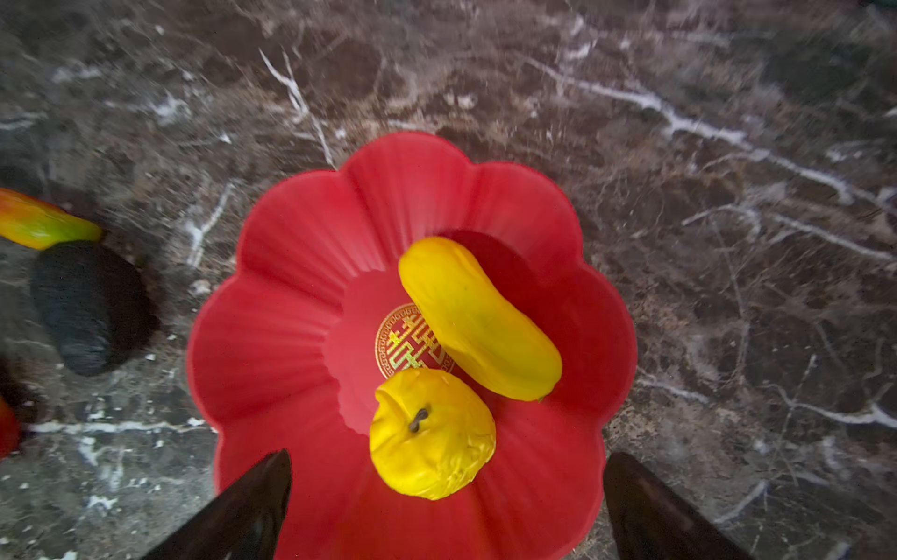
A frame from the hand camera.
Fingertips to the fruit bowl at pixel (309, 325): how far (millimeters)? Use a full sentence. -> The distance from the fingertips to the fruit bowl is 167 mm.
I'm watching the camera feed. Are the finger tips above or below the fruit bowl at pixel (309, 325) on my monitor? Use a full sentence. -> The finger tips appear below the fruit bowl at pixel (309, 325) in the picture.
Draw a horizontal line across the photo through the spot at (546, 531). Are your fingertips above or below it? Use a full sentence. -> The fingertips appear above the spot at (546, 531) in the photo.
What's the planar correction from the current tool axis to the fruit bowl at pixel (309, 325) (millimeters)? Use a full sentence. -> The alignment correction needed for the fruit bowl at pixel (309, 325) in the tool frame is 95 mm left and 39 mm down.
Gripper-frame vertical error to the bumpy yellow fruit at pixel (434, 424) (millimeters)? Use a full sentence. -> The gripper's vertical error to the bumpy yellow fruit at pixel (434, 424), expressed in its own frame, is 45 mm down.
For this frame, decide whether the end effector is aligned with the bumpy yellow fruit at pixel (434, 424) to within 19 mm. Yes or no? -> no
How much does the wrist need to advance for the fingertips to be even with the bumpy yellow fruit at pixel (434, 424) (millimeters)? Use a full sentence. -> Along the gripper's pointing direction, the bumpy yellow fruit at pixel (434, 424) lies ahead of the fingertips by 53 mm.
